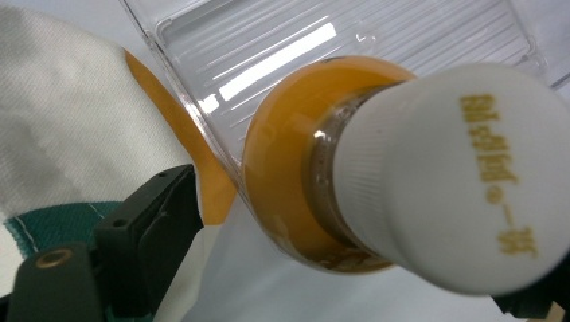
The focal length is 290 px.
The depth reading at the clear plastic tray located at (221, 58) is 19.3 centimeters.
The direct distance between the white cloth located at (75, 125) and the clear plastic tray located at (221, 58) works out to 11.1 centimeters.
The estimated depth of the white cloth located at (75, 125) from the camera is 10.2 centimeters.
